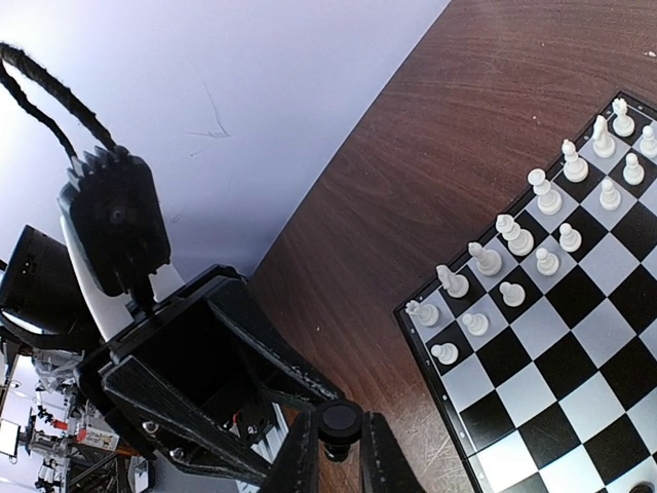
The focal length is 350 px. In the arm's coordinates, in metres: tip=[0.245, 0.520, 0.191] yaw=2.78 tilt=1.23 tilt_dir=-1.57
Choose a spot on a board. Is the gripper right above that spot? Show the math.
Board: at (546, 400)
Spot straight below the gripper: (339, 430)
Gap right in the image ≈ 0.024 m
Gap up in the image ≈ 0.016 m
Image right, in the arm's axes = (cos(yaw), sin(yaw)) = (cos(2.78), sin(2.78)) = (-0.935, 0.354)
Image up, in the arm's axes = (-sin(yaw), cos(yaw)) = (-0.354, -0.935)
Move = gap right × image right + gap up × image up = 0.024 × (-0.935, 0.354) + 0.016 × (-0.354, -0.935) = (-0.028, -0.006) m
New position = tip + move = (0.245, 0.520) + (-0.028, -0.006) = (0.217, 0.514) m
Length of the move = √((-0.028)² + (-0.006)²) = 0.029 m
Lined up (within 0.02 m)? 0.029 ≥ 0.02, so no
